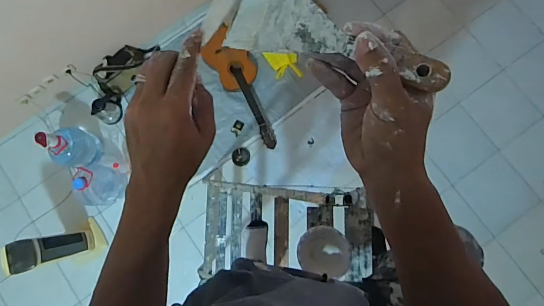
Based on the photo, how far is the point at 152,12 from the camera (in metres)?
2.354

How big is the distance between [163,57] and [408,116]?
0.216 m

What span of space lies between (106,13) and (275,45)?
91.01 inches

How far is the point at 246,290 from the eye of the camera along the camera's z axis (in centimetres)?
53.9

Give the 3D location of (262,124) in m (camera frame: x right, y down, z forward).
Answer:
(-0.069, -0.196, 2.509)

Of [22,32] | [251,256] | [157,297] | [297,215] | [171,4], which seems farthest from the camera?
[171,4]

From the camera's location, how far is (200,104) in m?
0.353

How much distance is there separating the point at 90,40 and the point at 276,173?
148.5cm

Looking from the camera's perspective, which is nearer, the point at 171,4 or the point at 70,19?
the point at 70,19

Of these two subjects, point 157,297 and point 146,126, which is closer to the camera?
point 146,126

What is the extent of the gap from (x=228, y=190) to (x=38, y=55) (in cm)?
140.8

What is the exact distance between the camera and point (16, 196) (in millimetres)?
2301

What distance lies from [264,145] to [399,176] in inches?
87.36

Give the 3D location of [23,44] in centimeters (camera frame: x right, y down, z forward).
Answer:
(-143.2, -62.5, 199.8)

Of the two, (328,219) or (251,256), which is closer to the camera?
(328,219)

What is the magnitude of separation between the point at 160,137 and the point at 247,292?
0.308 m

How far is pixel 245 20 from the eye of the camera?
0.298 m

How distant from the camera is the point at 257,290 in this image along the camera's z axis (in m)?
0.547

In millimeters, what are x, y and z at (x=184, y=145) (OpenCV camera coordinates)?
(-83, -8, 342)

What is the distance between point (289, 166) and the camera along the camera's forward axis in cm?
252.5

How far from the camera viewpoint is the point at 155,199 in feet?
1.142

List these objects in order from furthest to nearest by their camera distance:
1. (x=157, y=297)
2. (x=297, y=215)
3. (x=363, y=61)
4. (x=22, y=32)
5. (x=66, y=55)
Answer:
(x=66, y=55) → (x=22, y=32) → (x=297, y=215) → (x=157, y=297) → (x=363, y=61)

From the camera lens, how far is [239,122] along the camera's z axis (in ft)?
8.340
